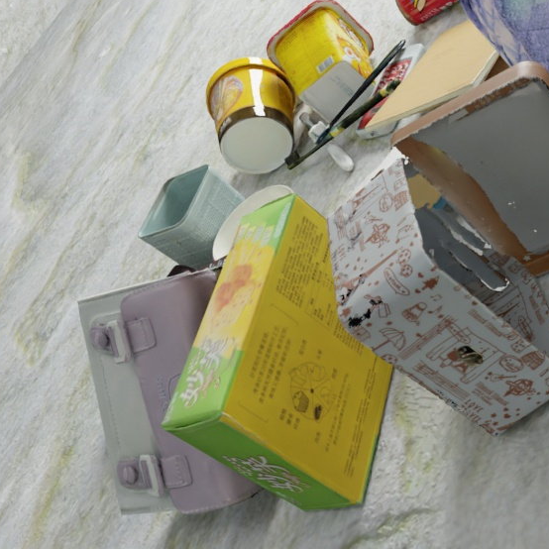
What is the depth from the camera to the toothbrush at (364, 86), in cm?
107.3
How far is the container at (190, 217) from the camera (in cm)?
105.1
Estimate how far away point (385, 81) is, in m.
1.067
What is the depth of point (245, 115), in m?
1.115
